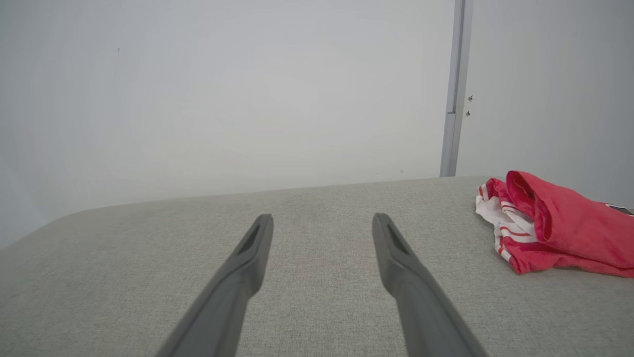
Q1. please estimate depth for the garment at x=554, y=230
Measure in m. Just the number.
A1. 0.239

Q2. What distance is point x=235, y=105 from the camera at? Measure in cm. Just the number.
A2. 63.5

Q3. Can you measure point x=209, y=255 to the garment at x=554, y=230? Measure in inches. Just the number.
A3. 15.5

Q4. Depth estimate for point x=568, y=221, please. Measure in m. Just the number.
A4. 0.244

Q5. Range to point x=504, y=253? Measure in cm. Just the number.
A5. 26.1

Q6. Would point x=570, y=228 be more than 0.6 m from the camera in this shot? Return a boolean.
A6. False

